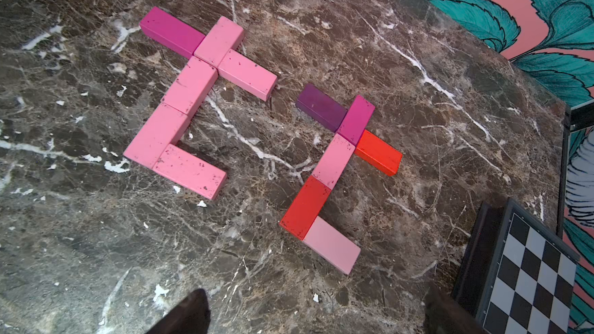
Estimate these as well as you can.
Q1. need to line the fingers up with the magenta block at x=162, y=28, which way, left or right? Reply in plain English.
A1. With the gripper as reference, the magenta block at x=162, y=28 sits to the left.

Q2. Need the left-right offset of the black-and-white checkerboard plate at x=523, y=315 wrt the fingertips. Roughly is fine. Reply in plain English.
A2. The left/right gap between the gripper fingers and the black-and-white checkerboard plate measures 9 inches to the right.

Q3. how far do the fingers have to go forward to get to the red foot block at x=301, y=215
Roughly is fine. Reply in plain English.
A3. Counting only the direction the gripper points, the red foot block at x=301, y=215 is ahead of the jaw tips by 5 inches.

